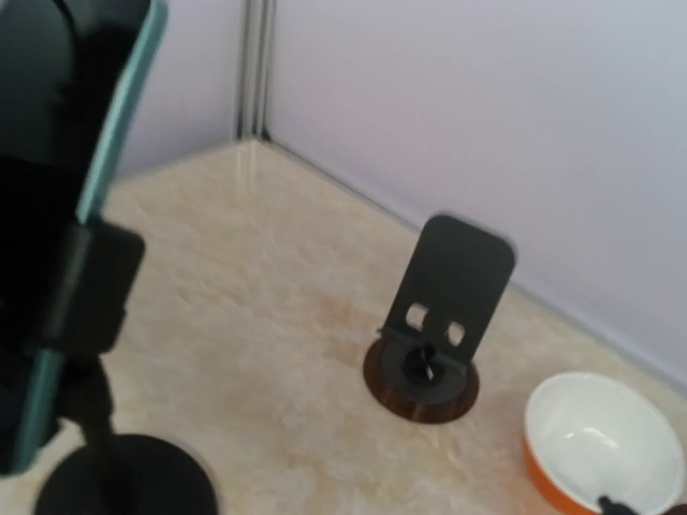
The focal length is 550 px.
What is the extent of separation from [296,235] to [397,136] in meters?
0.17

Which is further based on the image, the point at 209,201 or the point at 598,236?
the point at 209,201

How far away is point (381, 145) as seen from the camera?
24.93 inches

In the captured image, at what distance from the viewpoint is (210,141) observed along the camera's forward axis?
0.73 meters

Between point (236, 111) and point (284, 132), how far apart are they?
0.07 meters

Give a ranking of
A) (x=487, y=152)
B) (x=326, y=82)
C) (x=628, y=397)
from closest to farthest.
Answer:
(x=628, y=397)
(x=487, y=152)
(x=326, y=82)

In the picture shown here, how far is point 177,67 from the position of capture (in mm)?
625

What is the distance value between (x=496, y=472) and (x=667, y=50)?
0.36 meters

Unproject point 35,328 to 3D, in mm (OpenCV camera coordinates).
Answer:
(-77, 18, 129)

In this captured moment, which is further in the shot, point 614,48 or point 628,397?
point 614,48

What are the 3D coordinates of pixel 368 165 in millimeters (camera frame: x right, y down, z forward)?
(37, -111, 657)

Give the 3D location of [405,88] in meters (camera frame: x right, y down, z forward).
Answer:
(0.073, -0.185, 0.581)

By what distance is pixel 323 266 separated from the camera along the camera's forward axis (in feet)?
1.72

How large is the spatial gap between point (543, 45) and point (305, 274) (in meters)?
0.30

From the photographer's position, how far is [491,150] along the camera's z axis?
541 millimetres

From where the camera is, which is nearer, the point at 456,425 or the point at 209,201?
the point at 456,425

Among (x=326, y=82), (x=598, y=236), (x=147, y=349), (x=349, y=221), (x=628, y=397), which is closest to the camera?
(x=628, y=397)

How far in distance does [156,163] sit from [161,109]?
0.07m

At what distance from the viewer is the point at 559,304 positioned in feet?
1.80

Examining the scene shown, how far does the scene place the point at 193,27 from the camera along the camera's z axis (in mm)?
612

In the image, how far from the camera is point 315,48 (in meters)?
0.64

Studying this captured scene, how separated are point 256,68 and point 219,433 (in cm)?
49.8

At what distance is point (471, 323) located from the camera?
1.206ft
